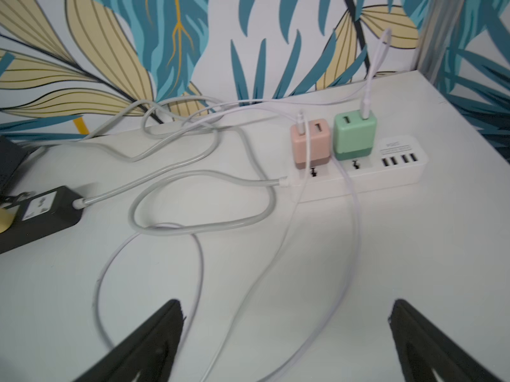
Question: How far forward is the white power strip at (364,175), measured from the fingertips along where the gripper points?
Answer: 16.3 centimeters

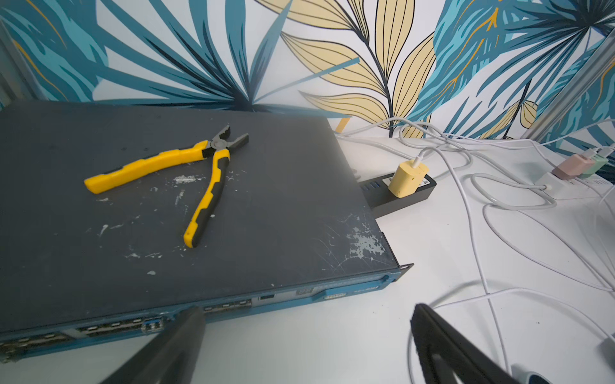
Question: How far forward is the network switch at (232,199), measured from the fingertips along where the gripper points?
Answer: 15.0 centimeters

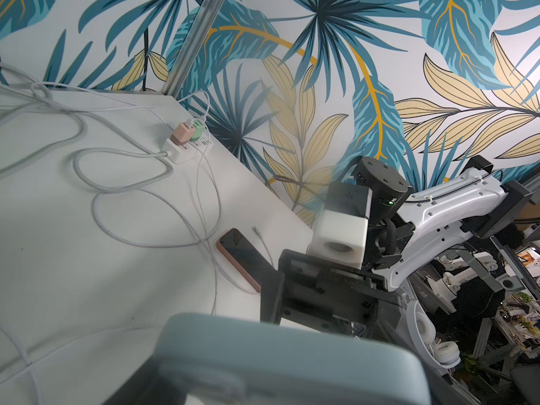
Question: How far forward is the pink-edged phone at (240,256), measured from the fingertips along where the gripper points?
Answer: 30.8 centimeters

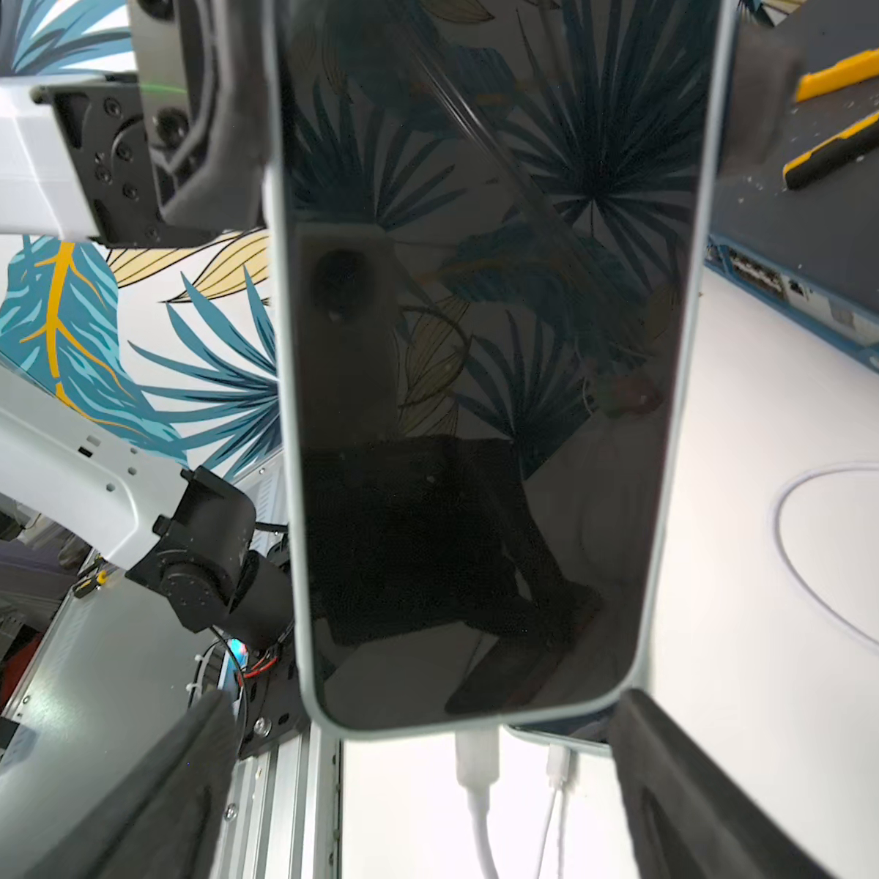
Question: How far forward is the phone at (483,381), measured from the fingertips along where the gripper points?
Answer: 2.0 centimeters

